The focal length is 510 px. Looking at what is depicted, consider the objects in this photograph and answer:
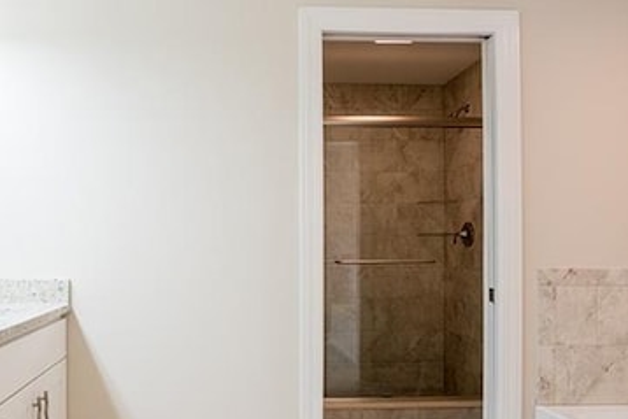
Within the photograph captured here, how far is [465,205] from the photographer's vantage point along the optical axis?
3.80 metres

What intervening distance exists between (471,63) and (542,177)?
168 cm

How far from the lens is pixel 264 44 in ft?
7.02

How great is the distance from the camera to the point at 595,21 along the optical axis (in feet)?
7.97

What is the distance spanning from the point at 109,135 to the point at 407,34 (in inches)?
50.2

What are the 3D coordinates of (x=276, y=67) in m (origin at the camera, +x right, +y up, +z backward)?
(-0.17, 0.57, -2.14)

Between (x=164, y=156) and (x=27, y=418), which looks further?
(x=164, y=156)

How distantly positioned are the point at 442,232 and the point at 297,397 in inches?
89.2

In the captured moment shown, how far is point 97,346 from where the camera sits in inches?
74.8

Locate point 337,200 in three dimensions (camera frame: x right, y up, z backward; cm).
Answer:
(15, 5, -389)

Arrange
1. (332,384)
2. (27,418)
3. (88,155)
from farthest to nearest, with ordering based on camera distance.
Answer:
(332,384) > (88,155) > (27,418)

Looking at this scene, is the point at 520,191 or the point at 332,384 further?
the point at 332,384

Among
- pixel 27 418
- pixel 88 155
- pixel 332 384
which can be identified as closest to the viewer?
pixel 27 418

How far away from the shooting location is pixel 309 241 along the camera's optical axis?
2077 mm

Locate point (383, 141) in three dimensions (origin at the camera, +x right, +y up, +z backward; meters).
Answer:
(0.47, 0.49, -3.99)

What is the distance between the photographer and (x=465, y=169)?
3824 mm

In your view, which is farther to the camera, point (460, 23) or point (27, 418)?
point (460, 23)

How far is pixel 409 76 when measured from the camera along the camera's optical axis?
3952 millimetres

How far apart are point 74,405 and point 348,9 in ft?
6.36

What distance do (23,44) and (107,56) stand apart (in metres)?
0.34

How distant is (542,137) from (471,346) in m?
1.76

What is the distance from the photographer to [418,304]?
3922 mm

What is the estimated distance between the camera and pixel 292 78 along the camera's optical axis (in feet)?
7.03
